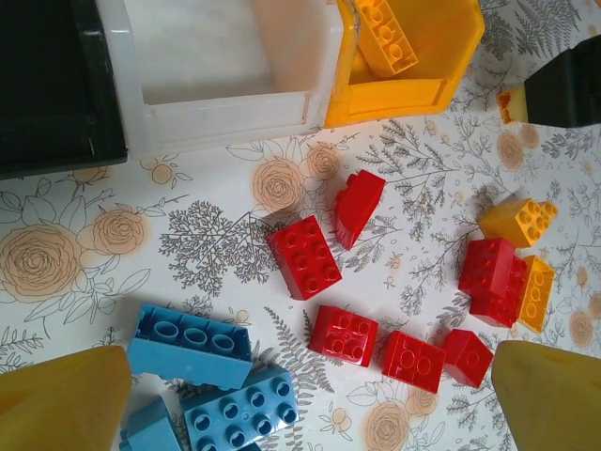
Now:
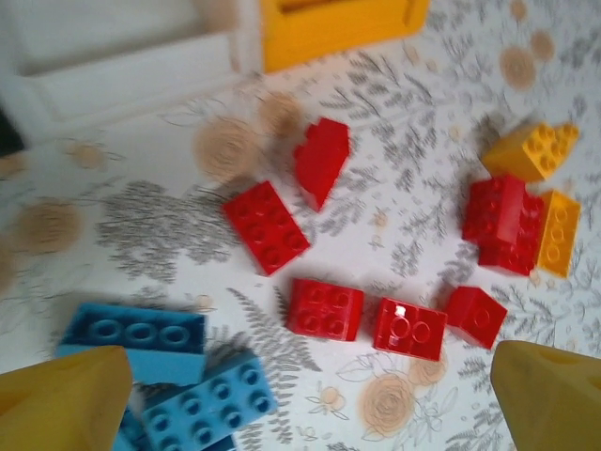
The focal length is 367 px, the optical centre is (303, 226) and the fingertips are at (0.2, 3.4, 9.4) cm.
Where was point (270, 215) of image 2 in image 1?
[313, 247]
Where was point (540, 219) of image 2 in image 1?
[523, 279]
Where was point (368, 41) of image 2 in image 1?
[404, 114]
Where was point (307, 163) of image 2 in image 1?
[346, 206]
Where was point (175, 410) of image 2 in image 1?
[214, 412]
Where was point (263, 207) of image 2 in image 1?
[308, 239]
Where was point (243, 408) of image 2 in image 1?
[272, 417]
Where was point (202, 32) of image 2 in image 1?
[282, 88]
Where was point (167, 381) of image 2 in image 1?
[213, 383]
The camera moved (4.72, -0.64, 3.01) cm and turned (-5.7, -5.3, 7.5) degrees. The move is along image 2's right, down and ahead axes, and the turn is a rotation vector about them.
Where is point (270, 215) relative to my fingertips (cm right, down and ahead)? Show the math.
Match in image 1: (313, 247)
Lens distortion: small
With the camera's turn undone = (313, 247) rotated by (5.7, 5.3, -7.5) degrees = (347, 207)
Shift in x = 347 − 270 = 77 px
Pixels from centre = 347 − 303 = 44 px
Depth = (focal length × move right − pixels from centre × move ahead) / shift = (367 × 4.72 − 44 × 3.01) / 77 = (1732.24 − 132.44) / 77 = 1599.8 / 77 = 20.8 cm
Right of the camera = (x − centre x) × depth / focal length = (270 − 303) × 20.8 / 367 = -1.9 cm
Down from the camera = (y − centre y) × depth / focal length = (215 − 226) × 20.8 / 367 = -0.6 cm
From the fingertips = (right, down, depth) − fingertips = (-1.9, -0.6, 20.8) − (0.2, 3.4, 9.4) = (-2.1, -4.0, 11.4) cm
Between the fingers? no
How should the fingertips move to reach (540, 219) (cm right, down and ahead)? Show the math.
Match in image 1: (523, 279)
Lens distortion: small
With the camera's turn undone = (523, 279) rotated by (5.7, 5.3, -7.5) degrees = (574, 211)
Shift in x = 574 − 540 = 34 px
Pixels from centre = 574 − 303 = 271 px
Depth = (focal length × move right − pixels from centre × move ahead) / shift = (367 × 4.72 − 271 × 3.01) / 34 = (1732.24 − 815.71) / 34 = 916.53 / 34 = 27.0 cm
Right of the camera ≈ 17.7 cm
Down from the camera ≈ -0.5 cm
From the fingertips = (right, down, depth) − fingertips = (17.7, -0.5, 27.0) − (0.2, 3.4, 9.4) = (17.5, -3.9, 17.6) cm
Between the fingers? no
